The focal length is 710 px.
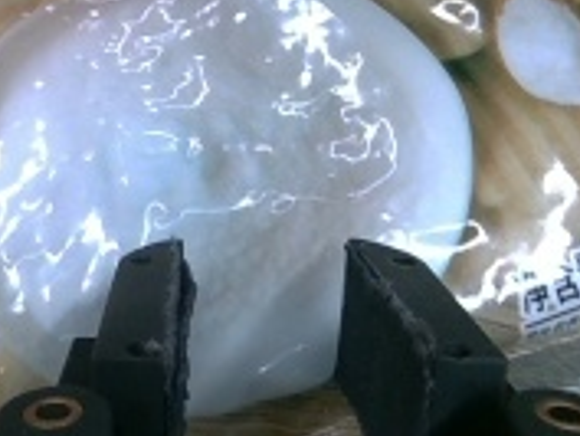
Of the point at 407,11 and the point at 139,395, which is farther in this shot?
the point at 407,11

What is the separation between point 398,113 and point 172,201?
0.136ft

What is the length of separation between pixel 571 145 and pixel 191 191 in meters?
0.065

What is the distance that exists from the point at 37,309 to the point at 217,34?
60 mm

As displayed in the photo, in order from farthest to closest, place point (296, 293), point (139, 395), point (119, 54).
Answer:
point (119, 54) → point (296, 293) → point (139, 395)

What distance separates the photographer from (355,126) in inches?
4.93

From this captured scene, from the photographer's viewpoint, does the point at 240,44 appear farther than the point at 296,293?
Yes

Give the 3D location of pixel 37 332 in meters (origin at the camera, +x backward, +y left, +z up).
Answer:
(-0.110, 0.041, -0.018)

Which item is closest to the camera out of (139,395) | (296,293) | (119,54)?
(139,395)

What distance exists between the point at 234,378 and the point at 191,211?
3.1 cm

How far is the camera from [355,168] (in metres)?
0.122

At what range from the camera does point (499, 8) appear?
0.458 feet

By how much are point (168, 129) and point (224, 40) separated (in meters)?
0.021

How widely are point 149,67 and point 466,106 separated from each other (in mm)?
56

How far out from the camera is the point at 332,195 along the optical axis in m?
0.121

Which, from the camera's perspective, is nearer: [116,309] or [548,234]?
[116,309]

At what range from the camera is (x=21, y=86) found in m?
0.125

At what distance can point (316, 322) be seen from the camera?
103mm

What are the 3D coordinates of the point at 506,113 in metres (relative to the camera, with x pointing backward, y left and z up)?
(-0.129, -0.037, 0.018)

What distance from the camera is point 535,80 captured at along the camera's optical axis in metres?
0.133

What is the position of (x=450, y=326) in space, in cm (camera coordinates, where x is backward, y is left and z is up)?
(-7.7, -1.7, -1.1)

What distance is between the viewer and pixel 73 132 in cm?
12.2

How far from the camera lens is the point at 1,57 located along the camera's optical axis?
0.128 meters
